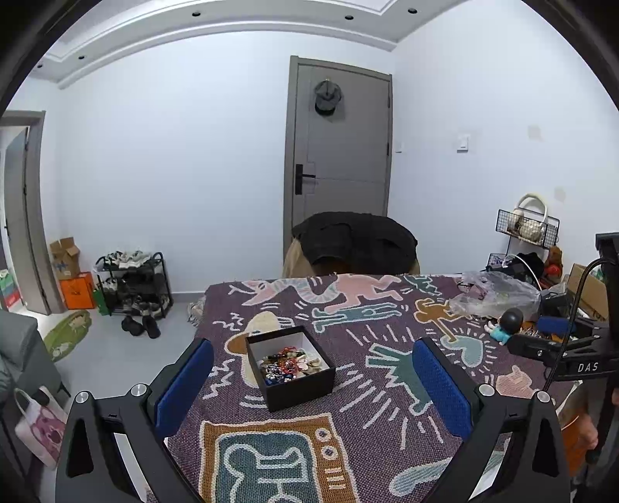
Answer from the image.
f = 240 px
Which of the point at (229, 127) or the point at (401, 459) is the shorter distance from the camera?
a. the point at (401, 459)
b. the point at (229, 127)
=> a.
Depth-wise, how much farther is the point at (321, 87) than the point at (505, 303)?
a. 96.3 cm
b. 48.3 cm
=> a.
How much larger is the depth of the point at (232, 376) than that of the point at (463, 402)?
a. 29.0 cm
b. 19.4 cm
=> a.
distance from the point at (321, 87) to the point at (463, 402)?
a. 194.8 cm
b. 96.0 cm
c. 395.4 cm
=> a.
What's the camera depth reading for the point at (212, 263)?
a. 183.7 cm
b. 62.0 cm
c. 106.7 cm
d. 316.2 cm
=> a.
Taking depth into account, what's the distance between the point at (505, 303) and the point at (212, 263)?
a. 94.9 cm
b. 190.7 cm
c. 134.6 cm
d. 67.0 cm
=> b.
